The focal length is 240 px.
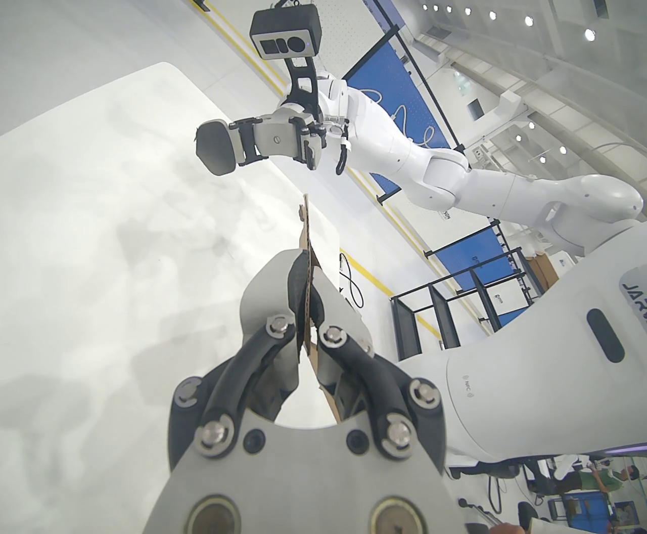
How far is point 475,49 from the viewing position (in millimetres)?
4472

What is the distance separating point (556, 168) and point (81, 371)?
6014 mm

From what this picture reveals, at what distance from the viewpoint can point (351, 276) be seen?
2.01 metres

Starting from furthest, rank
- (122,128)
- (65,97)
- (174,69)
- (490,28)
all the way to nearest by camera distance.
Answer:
(490,28) → (65,97) → (174,69) → (122,128)

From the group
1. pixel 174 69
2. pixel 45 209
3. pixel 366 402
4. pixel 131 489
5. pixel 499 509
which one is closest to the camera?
pixel 366 402

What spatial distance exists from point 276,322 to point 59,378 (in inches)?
9.71

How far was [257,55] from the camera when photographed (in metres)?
2.34

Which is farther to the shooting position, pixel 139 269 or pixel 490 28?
pixel 490 28

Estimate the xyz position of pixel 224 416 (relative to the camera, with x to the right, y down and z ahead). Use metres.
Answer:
(-0.022, 0.037, 0.061)

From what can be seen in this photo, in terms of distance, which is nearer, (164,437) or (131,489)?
(131,489)

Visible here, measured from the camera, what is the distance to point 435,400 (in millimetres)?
70

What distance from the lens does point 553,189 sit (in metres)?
0.41

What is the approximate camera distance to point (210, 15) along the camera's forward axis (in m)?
2.04

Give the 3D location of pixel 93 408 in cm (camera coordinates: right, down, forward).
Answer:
(-19.5, 12.5, 20.4)

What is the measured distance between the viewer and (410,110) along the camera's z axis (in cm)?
240.8

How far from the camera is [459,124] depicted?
15.870ft

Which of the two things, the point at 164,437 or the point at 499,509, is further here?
the point at 499,509

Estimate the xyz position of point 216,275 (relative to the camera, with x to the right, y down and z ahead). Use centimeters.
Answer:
(-14.1, 0.7, 36.7)

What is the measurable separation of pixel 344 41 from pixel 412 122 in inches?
39.92

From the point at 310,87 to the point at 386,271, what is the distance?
2.41 meters

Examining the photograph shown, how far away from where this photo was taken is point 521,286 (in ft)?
11.46

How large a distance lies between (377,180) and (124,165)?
3352 millimetres

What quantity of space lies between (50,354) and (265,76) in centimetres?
306.0
